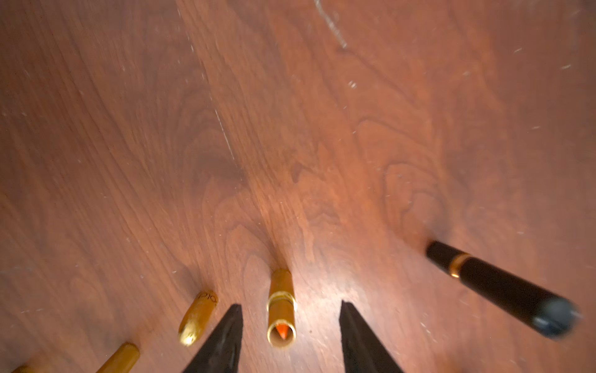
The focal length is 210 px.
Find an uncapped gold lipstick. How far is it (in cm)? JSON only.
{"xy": [281, 310], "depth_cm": 12.9}
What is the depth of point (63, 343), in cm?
17.7
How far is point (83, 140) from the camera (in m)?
0.160
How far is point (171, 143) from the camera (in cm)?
16.2
